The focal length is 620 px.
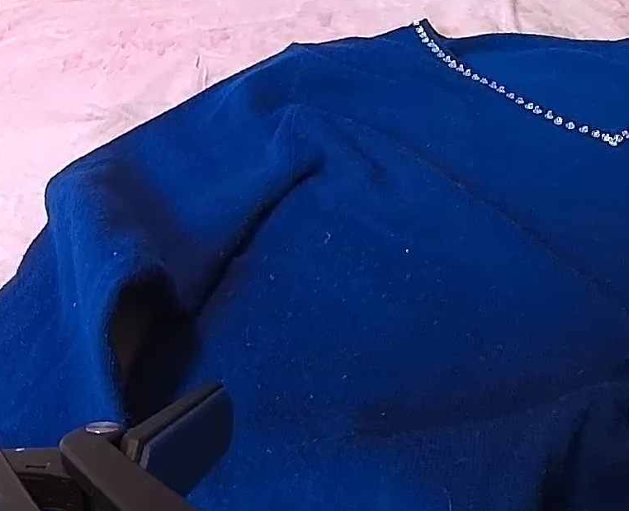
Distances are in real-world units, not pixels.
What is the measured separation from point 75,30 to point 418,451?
0.487 metres

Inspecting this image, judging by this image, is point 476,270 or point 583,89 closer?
point 476,270

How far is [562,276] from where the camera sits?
0.754ft

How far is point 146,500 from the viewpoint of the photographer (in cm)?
7.9

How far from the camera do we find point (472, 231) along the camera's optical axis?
25.4 centimetres

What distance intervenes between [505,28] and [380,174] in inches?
8.13

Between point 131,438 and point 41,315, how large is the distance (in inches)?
7.24

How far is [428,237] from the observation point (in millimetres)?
262

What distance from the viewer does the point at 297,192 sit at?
0.979ft

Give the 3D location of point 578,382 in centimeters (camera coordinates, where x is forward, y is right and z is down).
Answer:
(20.2, 9.2, 4.6)

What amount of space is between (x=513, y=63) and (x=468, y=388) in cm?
24.4

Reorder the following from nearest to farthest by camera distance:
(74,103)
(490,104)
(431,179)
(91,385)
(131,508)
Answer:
1. (131,508)
2. (91,385)
3. (431,179)
4. (490,104)
5. (74,103)

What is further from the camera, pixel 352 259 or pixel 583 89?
pixel 583 89

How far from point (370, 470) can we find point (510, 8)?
391 millimetres

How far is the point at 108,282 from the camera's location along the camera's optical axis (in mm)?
207

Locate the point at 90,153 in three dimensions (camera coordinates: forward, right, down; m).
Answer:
(0.337, -0.131, -0.056)

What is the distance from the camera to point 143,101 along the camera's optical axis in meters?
0.391

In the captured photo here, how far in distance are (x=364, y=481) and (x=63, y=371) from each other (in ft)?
0.460

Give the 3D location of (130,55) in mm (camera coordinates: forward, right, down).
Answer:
(444, -147, -150)

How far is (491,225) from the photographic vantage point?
0.252 metres

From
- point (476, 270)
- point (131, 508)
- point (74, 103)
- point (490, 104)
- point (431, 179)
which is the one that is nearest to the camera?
point (131, 508)

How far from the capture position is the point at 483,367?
0.703ft
